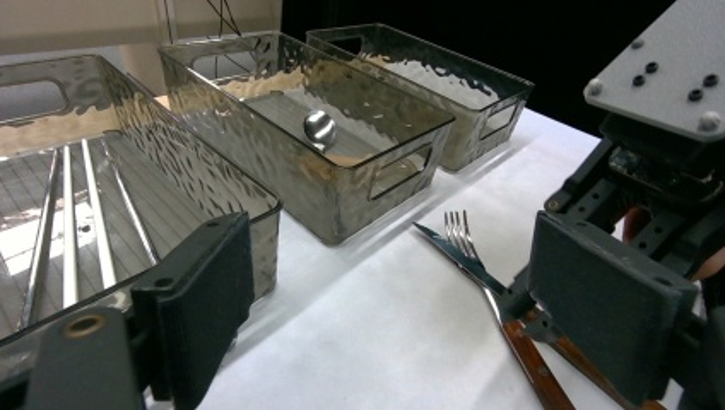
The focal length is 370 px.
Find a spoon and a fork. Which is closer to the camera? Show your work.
Spoon: pixel (320, 132), depth ≈ 39.6 cm
Fork: pixel (548, 388), depth ≈ 21.9 cm
Compare the depths: 21.9 < 39.6
Closer: fork
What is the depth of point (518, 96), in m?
0.427
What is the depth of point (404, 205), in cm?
35.1
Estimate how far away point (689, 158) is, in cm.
15.9
